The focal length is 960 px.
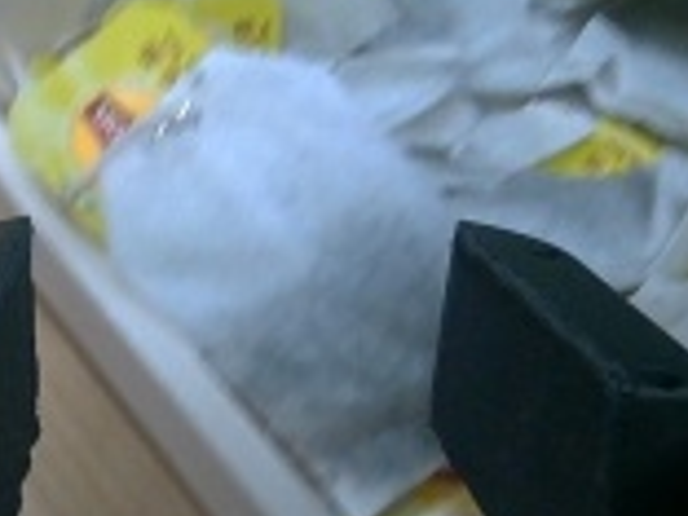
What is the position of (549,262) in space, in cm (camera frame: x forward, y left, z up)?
(9.6, -1.8, 0.0)

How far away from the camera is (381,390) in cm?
13.0

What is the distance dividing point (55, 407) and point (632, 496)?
125 millimetres

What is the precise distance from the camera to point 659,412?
76 millimetres

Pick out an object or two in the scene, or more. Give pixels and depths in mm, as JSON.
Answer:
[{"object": "white tea bag", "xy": [293, 227], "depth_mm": 130}]

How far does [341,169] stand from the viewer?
0.435 ft

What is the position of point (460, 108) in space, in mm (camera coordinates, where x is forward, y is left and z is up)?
(174, -19, 26)

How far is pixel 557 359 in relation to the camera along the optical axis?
83 millimetres

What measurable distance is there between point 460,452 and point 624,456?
2.4cm

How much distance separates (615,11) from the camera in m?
0.192

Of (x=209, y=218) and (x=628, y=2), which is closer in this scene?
(x=209, y=218)

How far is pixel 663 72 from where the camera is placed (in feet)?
0.593

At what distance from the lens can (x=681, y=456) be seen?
0.077 meters

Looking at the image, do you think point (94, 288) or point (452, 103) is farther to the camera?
point (452, 103)

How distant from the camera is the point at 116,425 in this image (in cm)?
17.9

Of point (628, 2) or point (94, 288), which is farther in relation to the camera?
point (628, 2)

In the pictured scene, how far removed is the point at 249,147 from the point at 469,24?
71 millimetres
